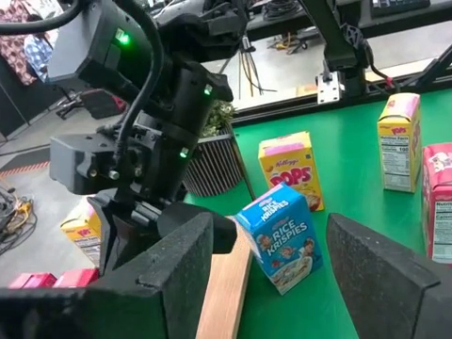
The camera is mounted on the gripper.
The blue cereal box seen at (274, 219) — how wide is it in reality? Roughly is fine. -> 8cm
How far is the yellow box seen at (400, 117) away from the potted plant seen at (216, 170)? Roughly is fine. -> 31cm
How far does the camera sit from the yellow box seen at (400, 117)? Roughly is fine. -> 38cm
